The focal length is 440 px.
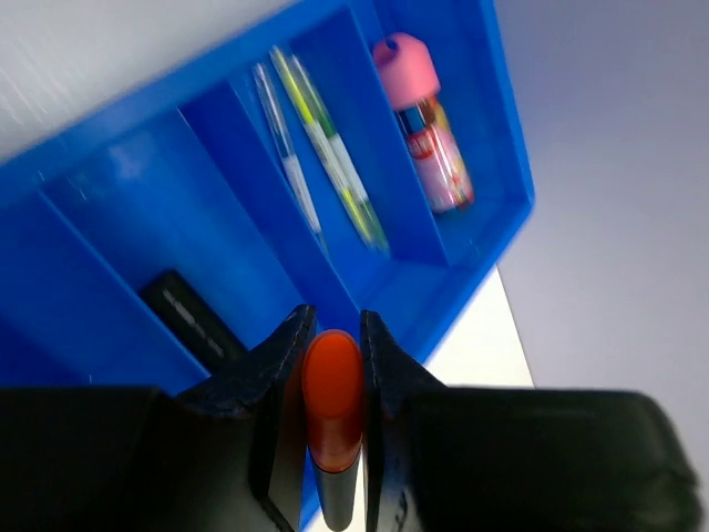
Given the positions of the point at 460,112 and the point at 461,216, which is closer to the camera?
the point at 460,112

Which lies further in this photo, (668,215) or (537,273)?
(537,273)

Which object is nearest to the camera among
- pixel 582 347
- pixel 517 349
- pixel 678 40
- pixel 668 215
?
pixel 678 40

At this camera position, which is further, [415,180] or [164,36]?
[415,180]

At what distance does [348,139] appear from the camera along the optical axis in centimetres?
28.4

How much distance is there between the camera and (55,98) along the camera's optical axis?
0.19 m

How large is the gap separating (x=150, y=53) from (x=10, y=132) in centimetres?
7.2

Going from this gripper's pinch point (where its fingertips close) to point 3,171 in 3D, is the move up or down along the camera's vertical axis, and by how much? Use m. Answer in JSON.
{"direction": "up", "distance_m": 0.043}

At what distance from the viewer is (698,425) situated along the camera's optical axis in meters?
0.45

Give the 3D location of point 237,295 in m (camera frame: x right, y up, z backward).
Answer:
(-0.070, -0.015, -0.259)

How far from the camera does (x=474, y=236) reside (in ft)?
1.05

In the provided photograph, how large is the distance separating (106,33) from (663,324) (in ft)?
1.53

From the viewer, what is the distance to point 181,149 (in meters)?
0.22

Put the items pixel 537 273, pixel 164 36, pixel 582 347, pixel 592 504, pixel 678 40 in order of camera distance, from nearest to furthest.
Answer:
pixel 592 504
pixel 164 36
pixel 678 40
pixel 537 273
pixel 582 347

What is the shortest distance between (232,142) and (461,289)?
16.7cm

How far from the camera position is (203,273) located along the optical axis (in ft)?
0.80

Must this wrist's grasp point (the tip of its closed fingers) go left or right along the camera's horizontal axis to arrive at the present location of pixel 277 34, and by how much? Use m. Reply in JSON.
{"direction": "left", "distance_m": 0.024}

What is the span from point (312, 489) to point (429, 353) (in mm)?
100

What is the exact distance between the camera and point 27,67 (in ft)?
0.59

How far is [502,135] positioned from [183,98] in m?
0.23

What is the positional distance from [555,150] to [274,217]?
237mm

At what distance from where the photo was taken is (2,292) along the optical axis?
18.2 cm

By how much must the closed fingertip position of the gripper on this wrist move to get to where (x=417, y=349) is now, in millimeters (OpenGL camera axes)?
(44, -31, -112)

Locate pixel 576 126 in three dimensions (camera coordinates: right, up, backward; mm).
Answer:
(164, 106, -320)

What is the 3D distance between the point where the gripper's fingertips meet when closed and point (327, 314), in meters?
0.14

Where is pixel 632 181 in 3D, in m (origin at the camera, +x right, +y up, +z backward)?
(0.207, 0.066, -0.321)

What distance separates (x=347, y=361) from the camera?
0.09 metres
